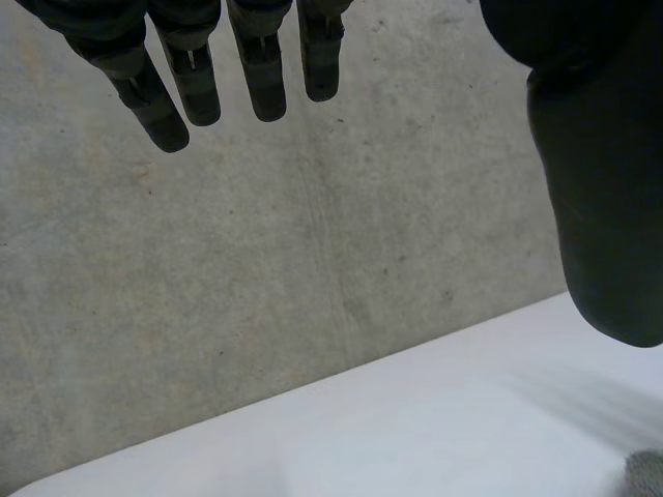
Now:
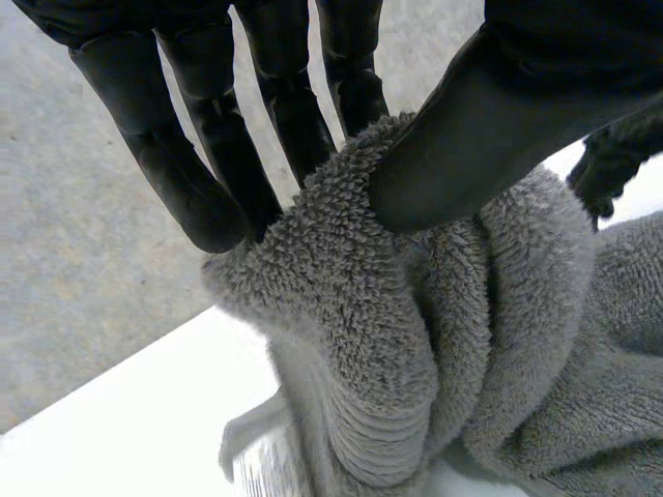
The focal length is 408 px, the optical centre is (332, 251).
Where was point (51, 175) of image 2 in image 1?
[170, 232]
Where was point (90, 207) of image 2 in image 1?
[195, 270]
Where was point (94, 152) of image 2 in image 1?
[214, 219]
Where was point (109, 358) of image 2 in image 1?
[166, 423]
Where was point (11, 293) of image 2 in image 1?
[100, 337]
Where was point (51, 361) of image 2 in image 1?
[112, 413]
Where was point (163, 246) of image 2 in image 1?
[250, 322]
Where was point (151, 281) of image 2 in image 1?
[229, 354]
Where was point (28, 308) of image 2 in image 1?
[109, 354]
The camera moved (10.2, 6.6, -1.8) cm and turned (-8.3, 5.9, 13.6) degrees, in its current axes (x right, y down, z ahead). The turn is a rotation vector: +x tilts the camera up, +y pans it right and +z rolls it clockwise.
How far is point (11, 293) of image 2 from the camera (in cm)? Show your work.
Same point in image 1: (100, 337)
Lens distortion: small
Without the rotation = (100, 337) rotated by (8.3, -5.9, -13.6) degrees = (71, 339)
Disparity in x = 71 − 11 = 60 px
Pixels from centre = 71 − 332 = -261 px
Depth = (focal length × move right − pixels from centre × move ahead) / disparity = (408 × 10.2 − (-261) × (-1.8)) / 60 = (4161.6 − 469.8) / 60 = 3691.8 / 60 = 61.5 cm
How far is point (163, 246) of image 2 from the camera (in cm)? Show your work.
Same point in image 1: (250, 322)
Lens distortion: small
Without the rotation = (250, 322) rotated by (8.3, -5.9, -13.6) degrees = (220, 286)
Disparity in x = 220 − 163 = 57 px
Pixels from centre = 220 − 332 = -112 px
Depth = (focal length × move right − pixels from centre × move ahead) / disparity = (408 × 10.2 − (-112) × (-1.8)) / 57 = (4161.6 − 201.6) / 57 = 3960 / 57 = 69.5 cm
